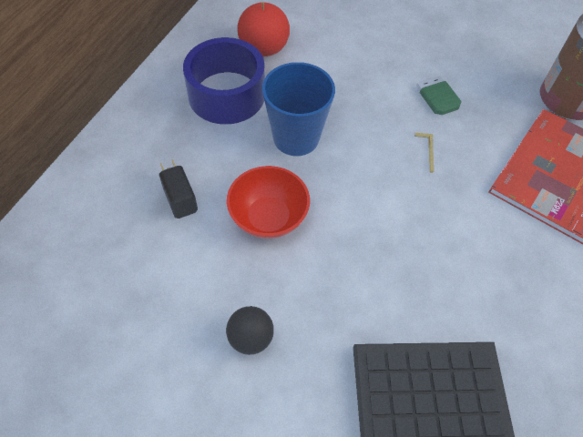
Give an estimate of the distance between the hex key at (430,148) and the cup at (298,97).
Roughly 0.162 metres
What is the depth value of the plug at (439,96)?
Roughly 0.687 metres
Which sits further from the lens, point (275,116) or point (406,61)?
Point (406,61)
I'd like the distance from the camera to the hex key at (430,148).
Roughly 0.651 metres
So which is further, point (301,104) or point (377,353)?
Point (301,104)
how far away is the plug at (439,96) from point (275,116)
Roughly 0.223 metres
